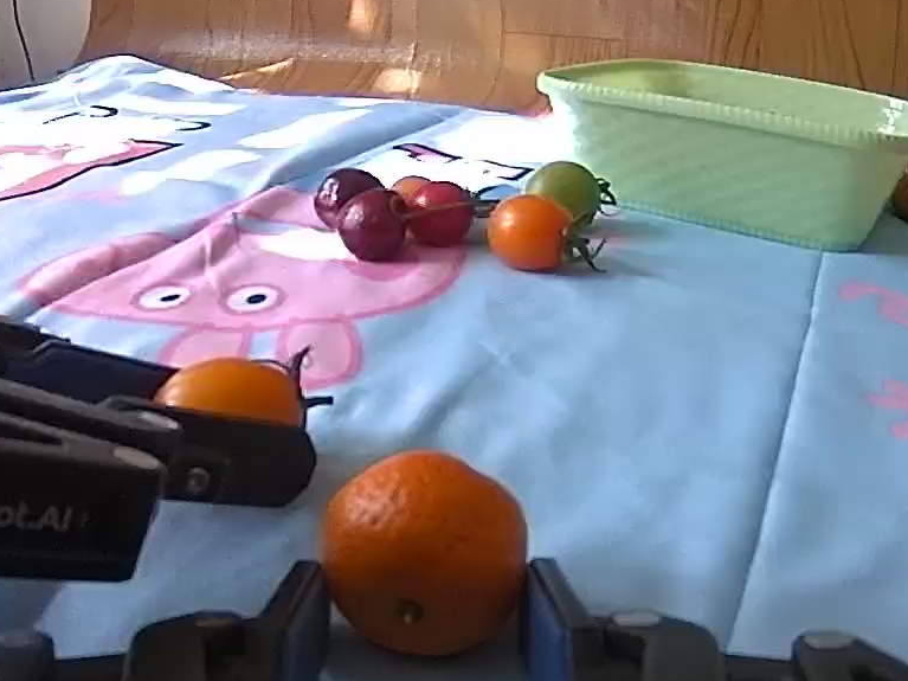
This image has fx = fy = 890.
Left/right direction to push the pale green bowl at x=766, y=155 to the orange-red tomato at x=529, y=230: left.
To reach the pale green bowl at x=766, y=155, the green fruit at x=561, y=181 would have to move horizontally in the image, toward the right.
